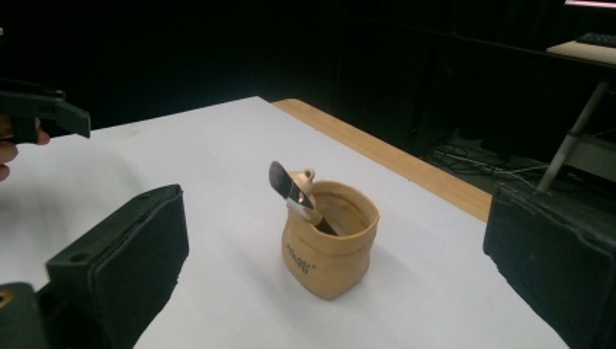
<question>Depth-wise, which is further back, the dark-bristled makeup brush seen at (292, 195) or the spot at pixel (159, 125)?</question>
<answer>spot at pixel (159, 125)</answer>
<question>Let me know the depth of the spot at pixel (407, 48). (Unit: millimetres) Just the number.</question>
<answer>1441</answer>
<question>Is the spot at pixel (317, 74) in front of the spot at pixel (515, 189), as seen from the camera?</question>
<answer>Nope</answer>
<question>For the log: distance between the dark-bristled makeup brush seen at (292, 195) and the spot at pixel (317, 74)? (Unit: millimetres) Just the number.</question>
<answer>1298</answer>
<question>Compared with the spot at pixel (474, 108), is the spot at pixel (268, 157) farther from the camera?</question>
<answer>Nope</answer>
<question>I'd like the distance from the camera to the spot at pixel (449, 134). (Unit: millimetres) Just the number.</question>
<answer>2003</answer>
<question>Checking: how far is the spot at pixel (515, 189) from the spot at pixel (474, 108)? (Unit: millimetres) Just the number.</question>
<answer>2014</answer>
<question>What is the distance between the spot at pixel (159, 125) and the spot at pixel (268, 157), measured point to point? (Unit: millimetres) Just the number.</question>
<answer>217</answer>
